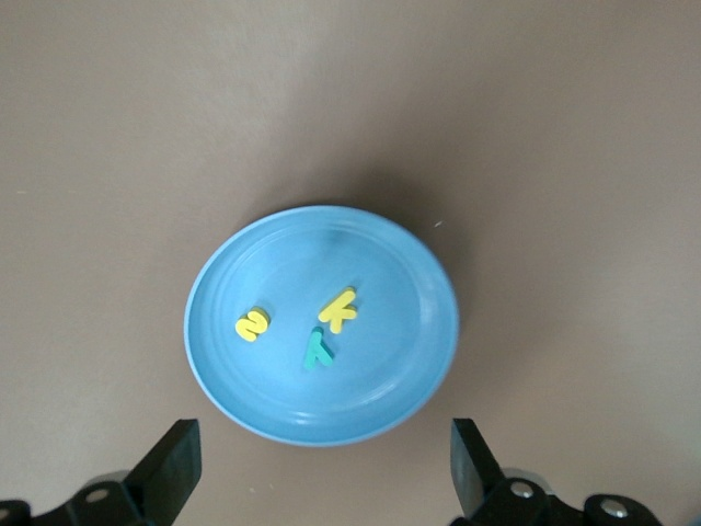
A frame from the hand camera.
Query: am i right that the spot at pixel (410, 98) is further from camera than the blue plate at pixel (434, 329)
Result: No.
Query: What is the depth value of the spot at pixel (497, 29) (cm)?
Result: 27.0
Query: Depth-wise, how much farther is the spot at pixel (627, 235) than the spot at pixel (620, 69) (cm)?
Result: 4.3
Query: From the camera, how far is the spot at pixel (42, 143) (cm)?
Result: 27.1
Query: please estimate depth for the spot at pixel (29, 196)
In cm, please.
Result: 28.2
Query: Is the spot at pixel (130, 65) out past 50 cm from the camera?
Result: No.
